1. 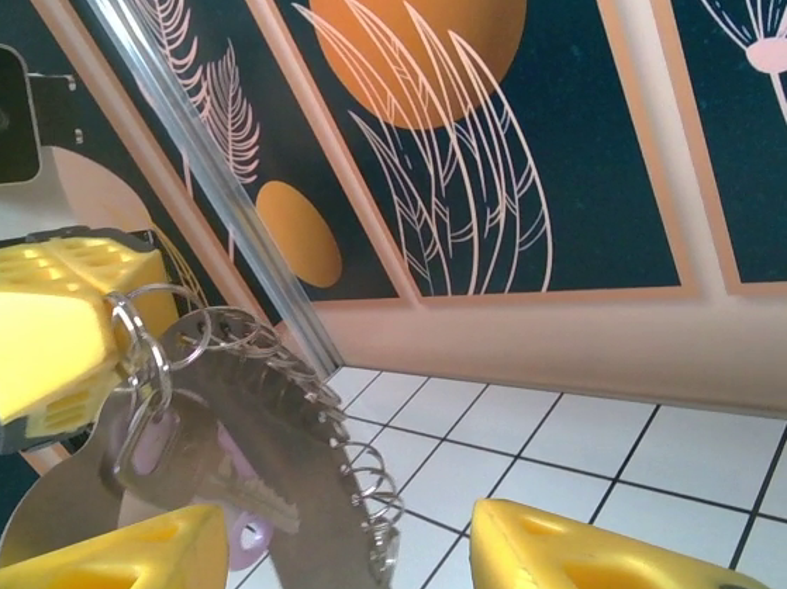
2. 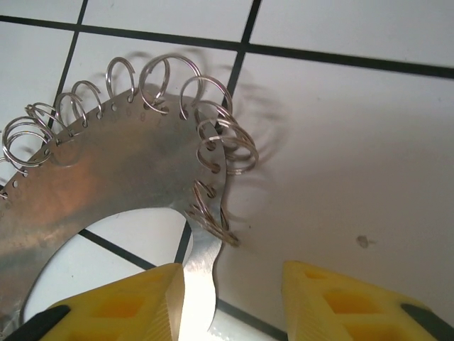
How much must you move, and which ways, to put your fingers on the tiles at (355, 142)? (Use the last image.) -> 4.2 centimetres to the right, then 3.9 centimetres up, then 2.2 centimetres forward
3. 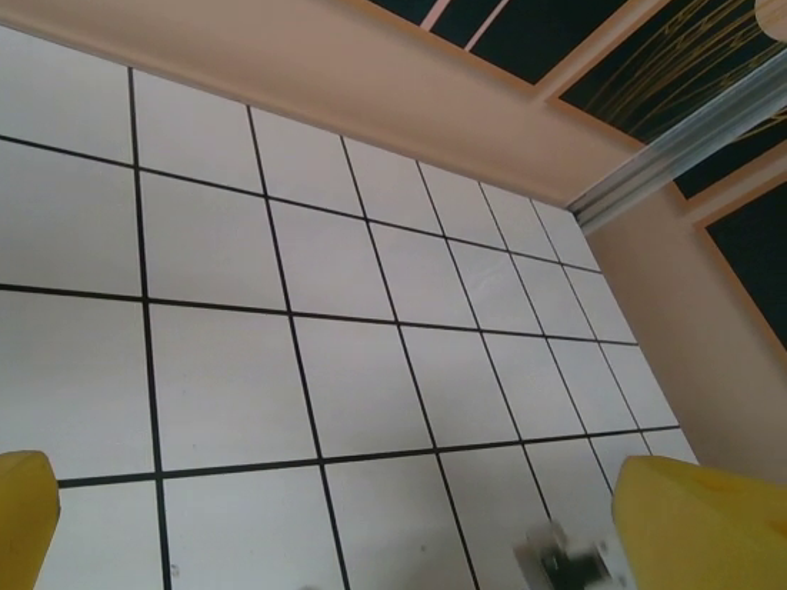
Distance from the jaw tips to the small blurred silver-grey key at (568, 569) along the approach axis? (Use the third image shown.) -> 9.5 centimetres
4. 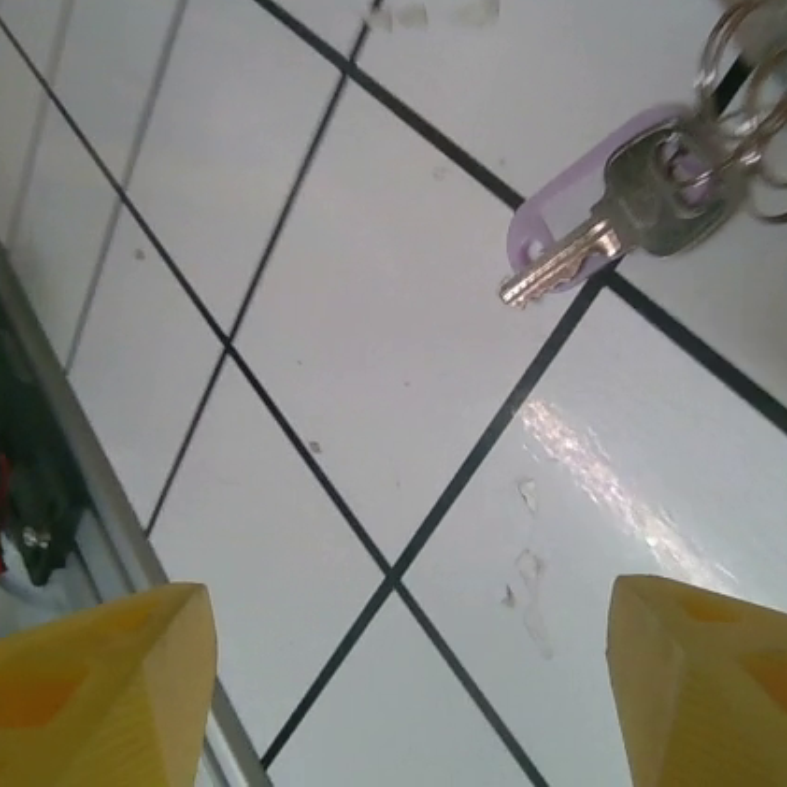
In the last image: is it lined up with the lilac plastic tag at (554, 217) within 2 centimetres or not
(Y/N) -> N
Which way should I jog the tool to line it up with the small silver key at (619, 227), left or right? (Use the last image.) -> right
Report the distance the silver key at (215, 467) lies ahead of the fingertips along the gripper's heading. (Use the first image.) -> 2.8 centimetres
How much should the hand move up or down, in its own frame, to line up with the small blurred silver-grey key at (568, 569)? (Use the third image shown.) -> 15.2 centimetres down
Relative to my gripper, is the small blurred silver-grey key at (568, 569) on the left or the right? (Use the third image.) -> right
